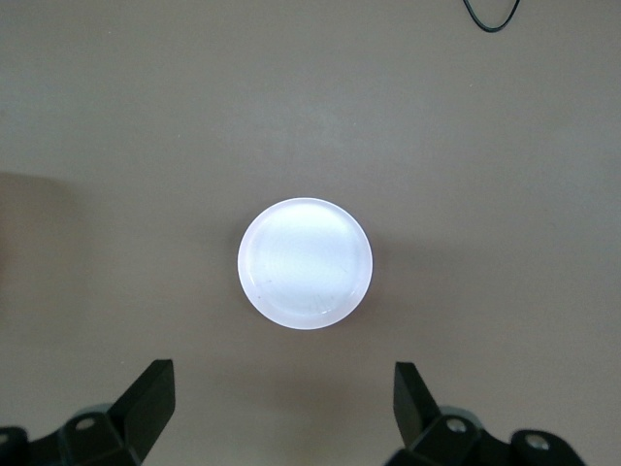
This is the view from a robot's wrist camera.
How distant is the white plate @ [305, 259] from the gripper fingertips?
About 37.0cm
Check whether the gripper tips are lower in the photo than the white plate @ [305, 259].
Yes
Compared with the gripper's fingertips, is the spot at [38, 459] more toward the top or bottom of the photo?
Bottom
